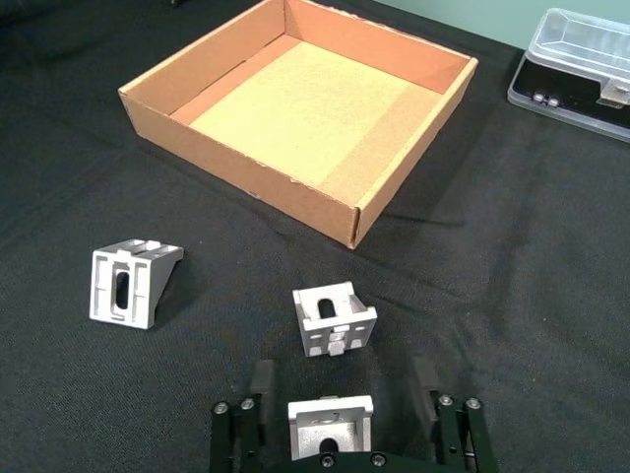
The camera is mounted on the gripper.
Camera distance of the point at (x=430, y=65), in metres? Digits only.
0.343
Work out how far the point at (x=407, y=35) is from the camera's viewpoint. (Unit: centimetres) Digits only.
33.9
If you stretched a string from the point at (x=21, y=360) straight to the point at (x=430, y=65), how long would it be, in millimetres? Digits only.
366
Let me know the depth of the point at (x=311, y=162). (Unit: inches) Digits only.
11.6
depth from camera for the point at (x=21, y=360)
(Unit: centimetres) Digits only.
20.3
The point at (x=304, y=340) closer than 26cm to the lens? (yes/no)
Yes
